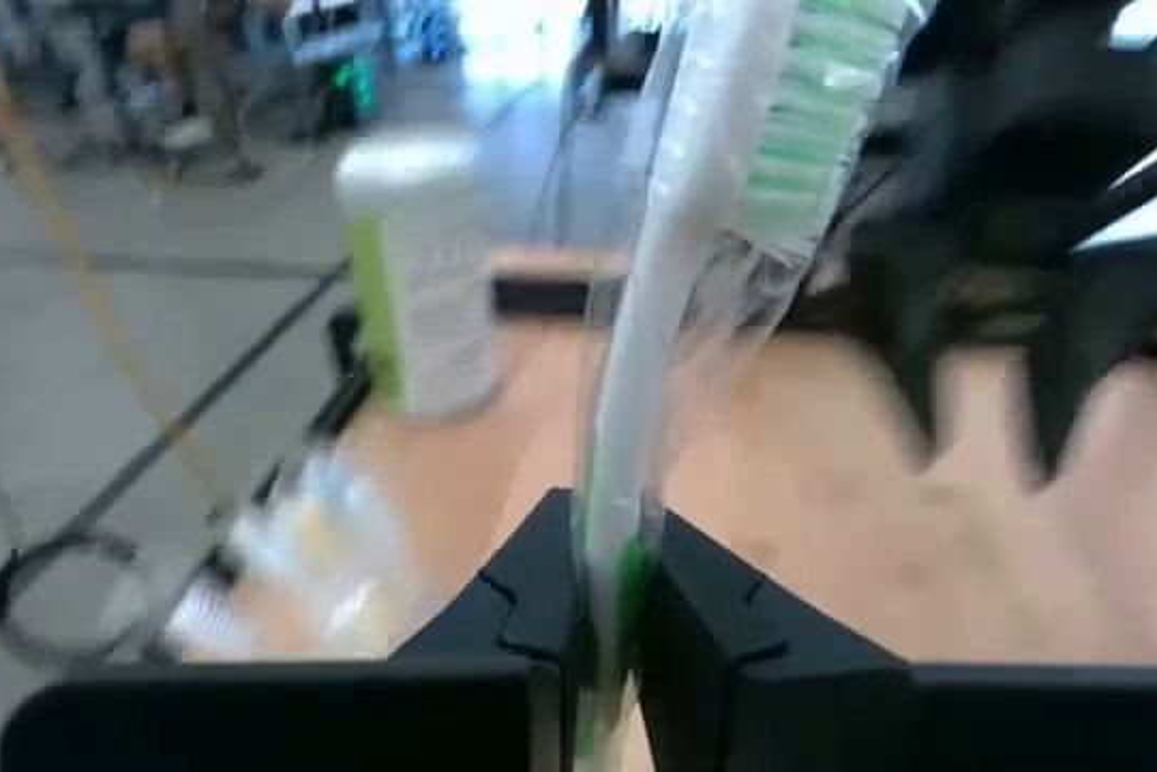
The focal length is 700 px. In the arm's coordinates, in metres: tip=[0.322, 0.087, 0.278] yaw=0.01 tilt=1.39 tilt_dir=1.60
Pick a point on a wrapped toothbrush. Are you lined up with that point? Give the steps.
Wrapped toothbrush: pixel (686, 281)
Where the gripper would land, going straight down: below the picture
Gap right in the picture ~ 0.012 m
Gap up in the picture ~ -0.010 m, after correcting for the viewing angle (in raw pixels, the point is above the landing spot)
Picture right, in the arm's axes = (cos(yaw), sin(yaw)) = (cos(0.01), sin(0.01)) = (1.000, 0.010)
Picture up, in the arm's axes = (-sin(yaw), cos(yaw)) = (-0.010, 1.000)
Move = gap right * picture right + gap up * picture up = 0.012 * (1.000, 0.010) + (-0.010) * (-0.010, 1.000) = (0.012, -0.010) m
New position = tip + move = (0.322, 0.087) + (0.012, -0.010) = (0.334, 0.077) m
Distance to move = sqrt(0.012**2 + (-0.010)**2) = 0.016 m
Lined up (within 0.02 m)? 0.016 < 0.02, so yes
